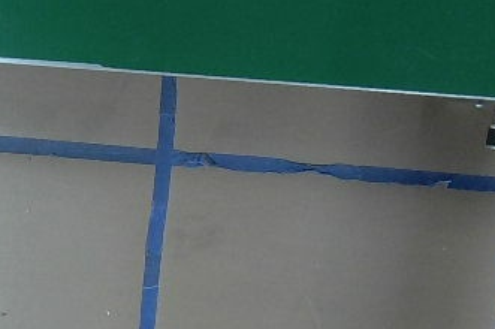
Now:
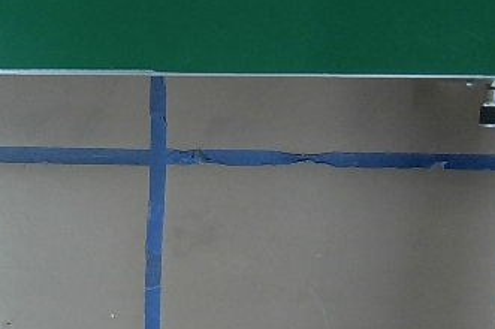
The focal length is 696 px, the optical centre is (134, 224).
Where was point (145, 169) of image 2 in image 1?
[151, 169]
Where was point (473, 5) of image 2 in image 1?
[489, 26]
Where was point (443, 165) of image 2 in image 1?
[446, 184]
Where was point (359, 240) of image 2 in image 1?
[359, 252]
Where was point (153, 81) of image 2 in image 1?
[164, 81]
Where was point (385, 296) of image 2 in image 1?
[380, 310]
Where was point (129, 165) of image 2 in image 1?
[135, 163]
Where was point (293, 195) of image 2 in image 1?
[297, 203]
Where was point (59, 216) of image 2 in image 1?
[61, 209]
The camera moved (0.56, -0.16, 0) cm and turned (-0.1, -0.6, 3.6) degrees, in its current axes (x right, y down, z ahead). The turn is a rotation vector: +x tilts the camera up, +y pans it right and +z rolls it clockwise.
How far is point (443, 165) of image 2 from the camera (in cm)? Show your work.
In image 1: (446, 184)
Lens distortion: small
Without the rotation = (446, 184) rotated by (0.1, 0.6, -3.6) degrees = (452, 163)
Disparity in x = 452 - 443 = 9 px, too small to triangulate
Estimated depth ≈ 44.2 cm
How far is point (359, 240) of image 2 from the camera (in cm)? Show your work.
In image 1: (359, 252)
Lens distortion: small
Without the rotation = (359, 252) rotated by (0.1, 0.6, -3.6) degrees = (368, 236)
Disparity in x = 368 - 359 = 9 px, too small to triangulate
Estimated depth ≈ 45.1 cm
